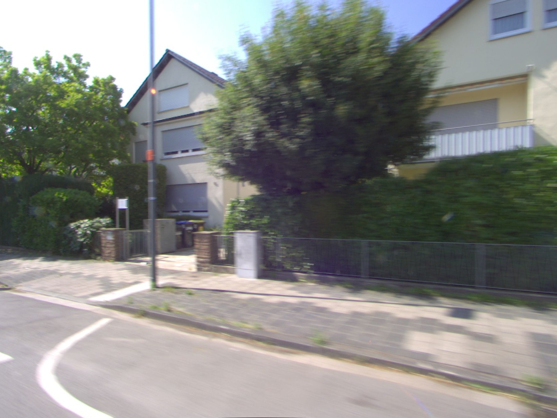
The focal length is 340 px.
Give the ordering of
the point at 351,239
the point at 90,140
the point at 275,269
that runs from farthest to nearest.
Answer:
the point at 90,140, the point at 275,269, the point at 351,239

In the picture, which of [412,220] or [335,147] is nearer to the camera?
[412,220]

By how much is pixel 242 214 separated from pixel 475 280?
515 cm

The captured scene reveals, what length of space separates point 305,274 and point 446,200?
3081 mm

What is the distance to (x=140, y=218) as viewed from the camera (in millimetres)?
16158

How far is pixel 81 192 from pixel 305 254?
10663 millimetres

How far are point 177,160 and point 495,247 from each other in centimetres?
1498

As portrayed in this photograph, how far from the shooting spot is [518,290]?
5.79m

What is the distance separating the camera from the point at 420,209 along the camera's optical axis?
670cm

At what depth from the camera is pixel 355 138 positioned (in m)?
7.29

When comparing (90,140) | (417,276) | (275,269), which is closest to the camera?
(417,276)

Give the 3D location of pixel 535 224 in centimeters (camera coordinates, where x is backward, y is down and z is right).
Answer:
(-702, 29, 507)

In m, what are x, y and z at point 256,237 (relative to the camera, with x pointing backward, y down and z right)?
(-7.61, 0.60, -0.50)

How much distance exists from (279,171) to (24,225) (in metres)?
12.1

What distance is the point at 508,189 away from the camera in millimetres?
5967

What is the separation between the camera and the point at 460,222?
6.27m

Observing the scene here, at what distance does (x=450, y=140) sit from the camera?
12379 millimetres

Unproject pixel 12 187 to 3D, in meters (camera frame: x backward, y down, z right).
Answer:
(-14.47, -0.93, -11.72)

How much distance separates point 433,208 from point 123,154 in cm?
1574

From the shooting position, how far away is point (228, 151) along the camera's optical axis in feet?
24.6

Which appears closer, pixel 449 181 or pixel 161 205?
pixel 449 181

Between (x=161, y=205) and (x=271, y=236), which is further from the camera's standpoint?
(x=161, y=205)

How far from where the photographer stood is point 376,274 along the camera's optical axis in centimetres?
726
